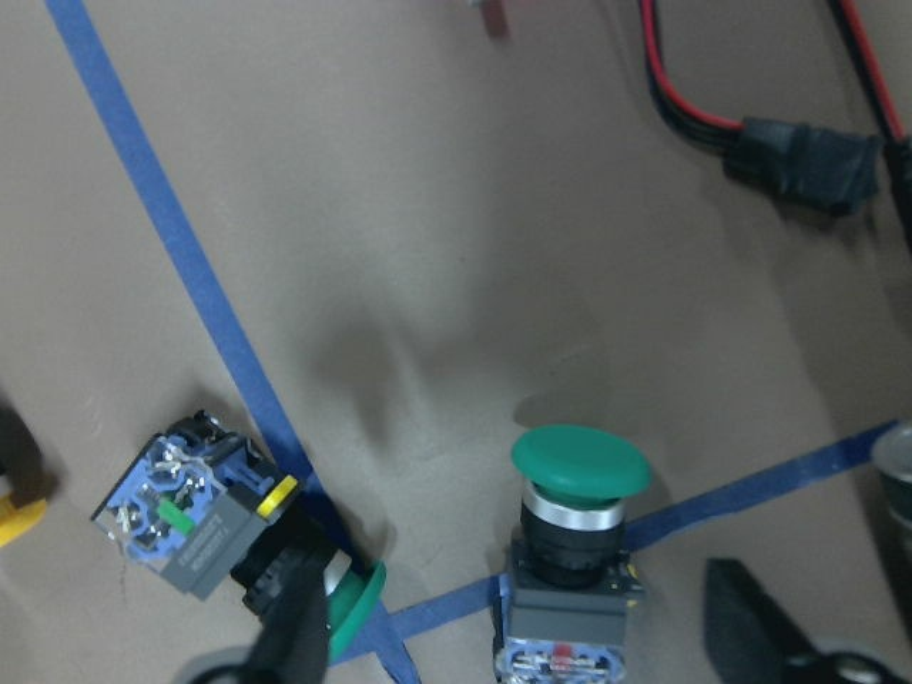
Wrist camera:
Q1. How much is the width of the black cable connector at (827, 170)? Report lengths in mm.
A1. 19

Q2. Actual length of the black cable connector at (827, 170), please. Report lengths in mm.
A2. 39

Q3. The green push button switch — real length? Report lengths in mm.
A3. 37

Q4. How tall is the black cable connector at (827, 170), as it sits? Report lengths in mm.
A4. 15

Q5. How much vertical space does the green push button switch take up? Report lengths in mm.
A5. 33

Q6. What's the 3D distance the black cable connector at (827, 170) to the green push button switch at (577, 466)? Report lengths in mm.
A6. 103

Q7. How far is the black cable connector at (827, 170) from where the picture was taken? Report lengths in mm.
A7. 176

